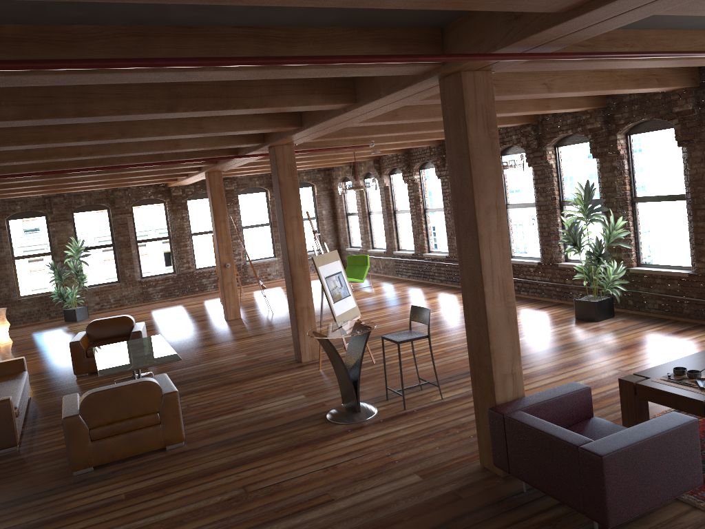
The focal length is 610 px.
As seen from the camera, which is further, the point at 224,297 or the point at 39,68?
the point at 224,297

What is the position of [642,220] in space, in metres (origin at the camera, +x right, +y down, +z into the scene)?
(4.30, -0.24, 9.06)

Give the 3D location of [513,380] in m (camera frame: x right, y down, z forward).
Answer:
(1.23, 1.11, 4.68)

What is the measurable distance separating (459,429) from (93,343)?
662cm

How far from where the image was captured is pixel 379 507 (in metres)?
4.45

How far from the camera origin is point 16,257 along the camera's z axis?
15.4m

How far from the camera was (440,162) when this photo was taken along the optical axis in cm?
1308

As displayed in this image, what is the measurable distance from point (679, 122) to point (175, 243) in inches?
507

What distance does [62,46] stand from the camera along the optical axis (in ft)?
11.0

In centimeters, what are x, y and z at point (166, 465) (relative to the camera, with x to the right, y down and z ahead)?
(-172, 212, 566)

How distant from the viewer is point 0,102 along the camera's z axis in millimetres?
4486

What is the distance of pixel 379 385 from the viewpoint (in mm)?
7245

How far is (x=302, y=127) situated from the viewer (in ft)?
23.1

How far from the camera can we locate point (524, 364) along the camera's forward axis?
739 centimetres

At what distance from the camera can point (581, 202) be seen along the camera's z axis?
879cm

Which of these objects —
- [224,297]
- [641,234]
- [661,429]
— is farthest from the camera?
[224,297]

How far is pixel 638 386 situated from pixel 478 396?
4.11 ft

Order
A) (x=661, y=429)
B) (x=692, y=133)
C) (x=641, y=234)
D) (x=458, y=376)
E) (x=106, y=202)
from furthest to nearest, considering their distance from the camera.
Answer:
1. (x=106, y=202)
2. (x=641, y=234)
3. (x=692, y=133)
4. (x=458, y=376)
5. (x=661, y=429)

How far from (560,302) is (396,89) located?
6.80 metres

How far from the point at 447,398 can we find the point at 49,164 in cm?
629

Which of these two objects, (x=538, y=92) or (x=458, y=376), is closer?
(x=538, y=92)

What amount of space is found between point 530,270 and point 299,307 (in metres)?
4.77

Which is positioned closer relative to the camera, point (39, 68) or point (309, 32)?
point (39, 68)
